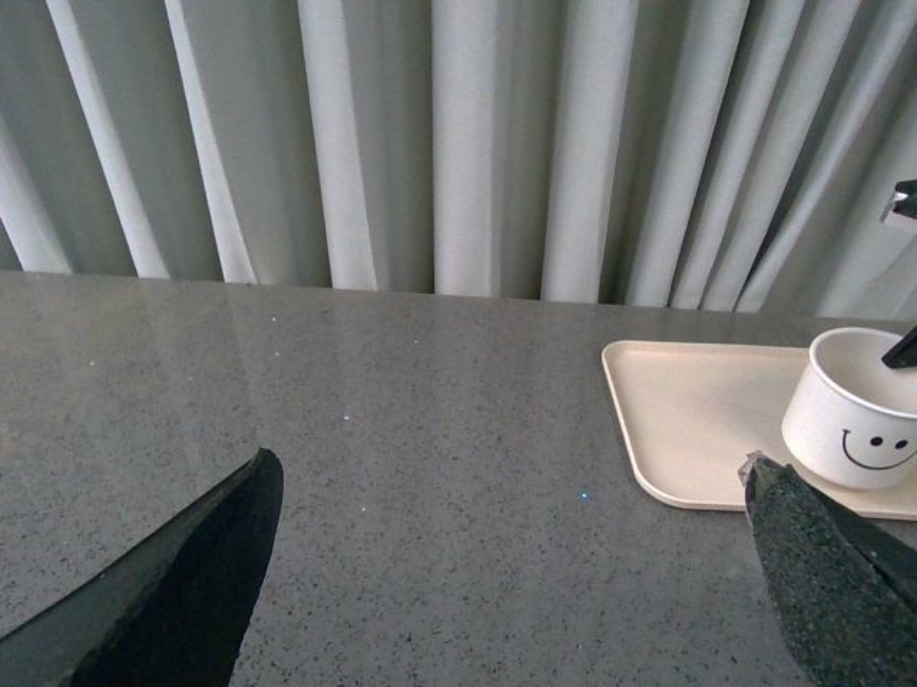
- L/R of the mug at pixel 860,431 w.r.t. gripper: right
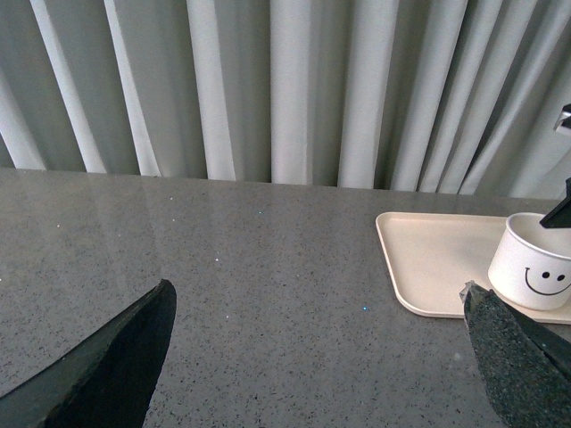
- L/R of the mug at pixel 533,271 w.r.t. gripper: right
